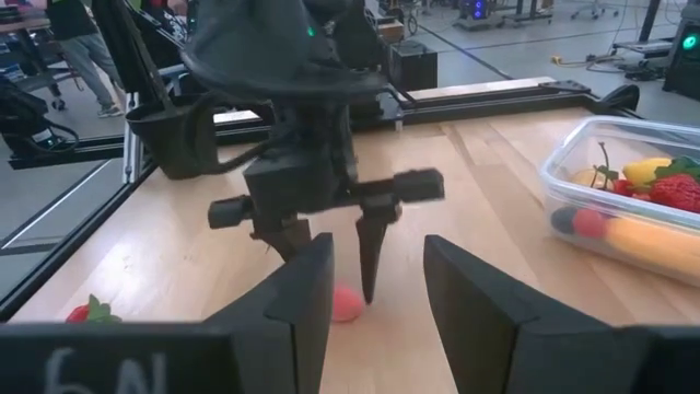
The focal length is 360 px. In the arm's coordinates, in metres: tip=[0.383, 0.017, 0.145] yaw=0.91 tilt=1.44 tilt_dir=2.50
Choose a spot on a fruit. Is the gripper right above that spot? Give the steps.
Fruit: at (345, 304)
Spot straight below the gripper: below the picture
Gap right in the picture: about -0.029 m
Gap up in the picture: about 0.113 m
Picture right, in the arm's axes = (cos(yaw), sin(yaw)) = (cos(0.91), sin(0.91)) = (0.614, 0.790)
Picture up, in the arm's axes = (-sin(yaw), cos(yaw)) = (-0.790, 0.614)
Move = gap right * picture right + gap up * picture up = -0.029 * (0.614, 0.790) + 0.113 * (-0.790, 0.614) = (-0.107, 0.046) m
Target = tip + move = (0.383, 0.017) + (-0.107, 0.046) = (0.276, 0.063) m
Distance to move = sqrt((-0.107)^2 + 0.046^2) = 0.116 m
Lined up (within 0.02 m)? 0.116 >= 0.02, so no
